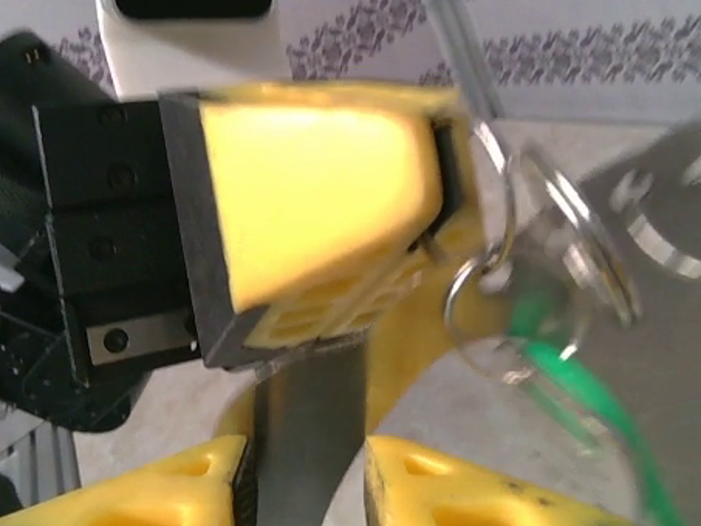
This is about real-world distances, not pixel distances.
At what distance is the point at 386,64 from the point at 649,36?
33.2 centimetres

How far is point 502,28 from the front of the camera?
0.826 m

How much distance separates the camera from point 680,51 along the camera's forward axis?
64.7 centimetres

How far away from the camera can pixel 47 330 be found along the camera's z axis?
0.775ft

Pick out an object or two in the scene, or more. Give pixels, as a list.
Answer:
- green key [598,393]

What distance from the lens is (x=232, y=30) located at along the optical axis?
155 millimetres

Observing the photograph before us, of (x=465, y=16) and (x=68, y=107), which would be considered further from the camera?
(x=465, y=16)

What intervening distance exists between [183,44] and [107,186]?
4.4 cm

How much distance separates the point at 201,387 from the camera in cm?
65.0

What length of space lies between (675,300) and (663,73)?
32.8 centimetres

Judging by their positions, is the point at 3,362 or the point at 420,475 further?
the point at 3,362

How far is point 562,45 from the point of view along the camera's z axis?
76.5 centimetres

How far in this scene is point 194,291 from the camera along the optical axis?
12.0 centimetres

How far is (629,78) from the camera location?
716mm

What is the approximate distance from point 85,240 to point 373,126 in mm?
84

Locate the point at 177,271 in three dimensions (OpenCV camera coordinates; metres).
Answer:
(-0.042, 0.002, 0.146)

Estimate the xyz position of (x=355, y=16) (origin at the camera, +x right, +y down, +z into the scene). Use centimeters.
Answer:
(0.6, -33.4, 81.1)

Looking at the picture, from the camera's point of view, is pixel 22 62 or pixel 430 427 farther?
pixel 430 427
